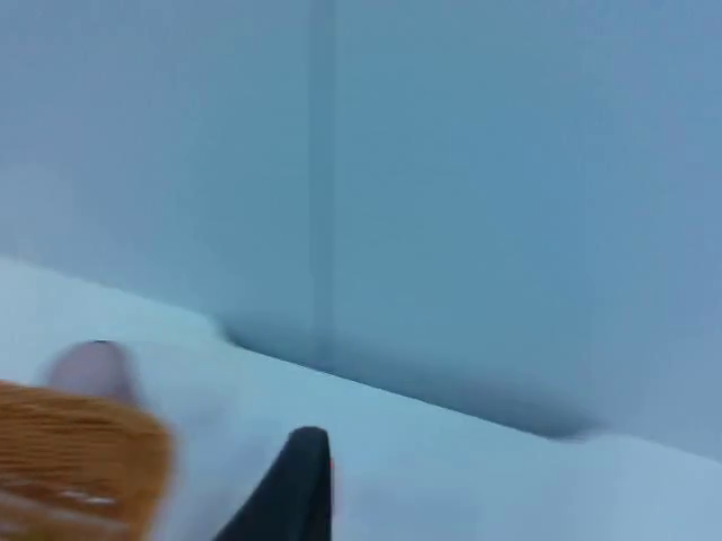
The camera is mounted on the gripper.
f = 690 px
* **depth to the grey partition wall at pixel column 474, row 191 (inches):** 20.0
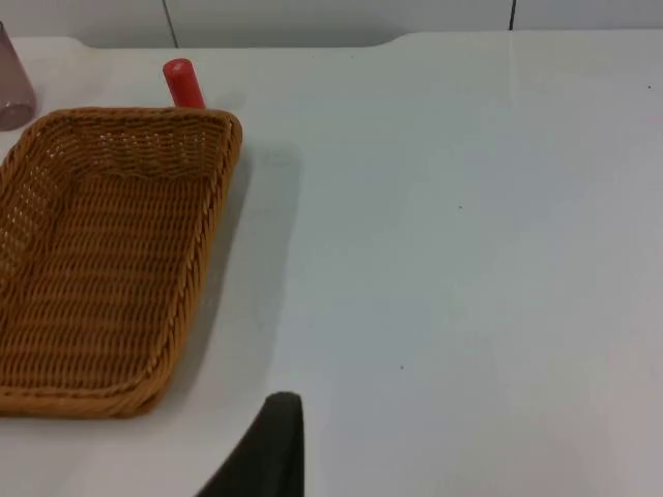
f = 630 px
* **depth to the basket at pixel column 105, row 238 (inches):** 21.5
